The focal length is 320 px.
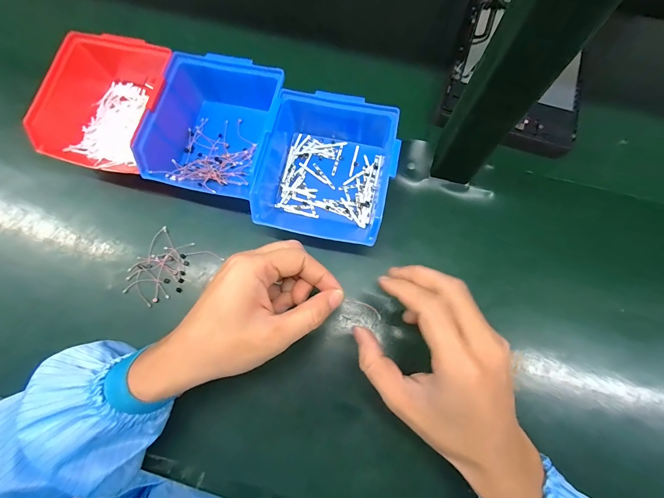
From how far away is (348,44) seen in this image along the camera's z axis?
75.8 cm

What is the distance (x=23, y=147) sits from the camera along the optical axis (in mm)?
375

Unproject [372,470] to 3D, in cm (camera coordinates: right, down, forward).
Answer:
(3.6, 19.5, 27.8)

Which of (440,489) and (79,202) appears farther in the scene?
(79,202)

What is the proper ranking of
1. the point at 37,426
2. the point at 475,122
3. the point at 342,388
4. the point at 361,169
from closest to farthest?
the point at 37,426, the point at 475,122, the point at 342,388, the point at 361,169

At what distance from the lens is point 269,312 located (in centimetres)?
22.2

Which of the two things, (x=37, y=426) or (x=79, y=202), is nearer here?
(x=37, y=426)

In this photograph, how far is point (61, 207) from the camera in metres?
0.36

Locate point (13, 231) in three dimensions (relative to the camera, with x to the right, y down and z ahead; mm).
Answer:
(-352, -19, 349)

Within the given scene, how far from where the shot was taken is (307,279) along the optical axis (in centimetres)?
24.6

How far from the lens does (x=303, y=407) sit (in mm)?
306

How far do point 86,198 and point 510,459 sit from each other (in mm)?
466

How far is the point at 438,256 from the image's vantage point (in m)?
0.34

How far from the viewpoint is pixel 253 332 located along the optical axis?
0.21 meters

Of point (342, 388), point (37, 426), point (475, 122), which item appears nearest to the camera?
point (37, 426)

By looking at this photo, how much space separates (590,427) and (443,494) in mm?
155

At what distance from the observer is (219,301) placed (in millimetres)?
211

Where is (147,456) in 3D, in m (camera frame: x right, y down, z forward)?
(-0.162, 0.182, 0.277)

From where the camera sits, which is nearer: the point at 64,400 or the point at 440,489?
the point at 64,400

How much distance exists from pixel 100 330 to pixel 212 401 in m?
0.14

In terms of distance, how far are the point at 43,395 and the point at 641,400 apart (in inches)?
19.37

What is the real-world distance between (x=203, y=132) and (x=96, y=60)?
14.3 centimetres

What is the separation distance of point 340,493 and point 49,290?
1.155ft
